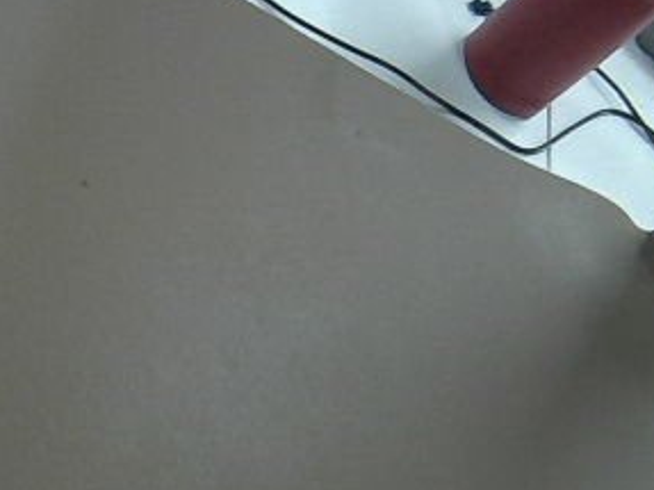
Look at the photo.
Q: Please tell me the depth of the spot at x=491, y=240 as seen from the camera. (in inches)
A: 16.8 in
Q: The spot at x=347, y=153 is less than 30 in from camera, true? Answer yes or no.
A: Yes
Q: Work out how far the spot at x=272, y=115 is from the camera's viewpoint. (in inches)
A: 15.4 in
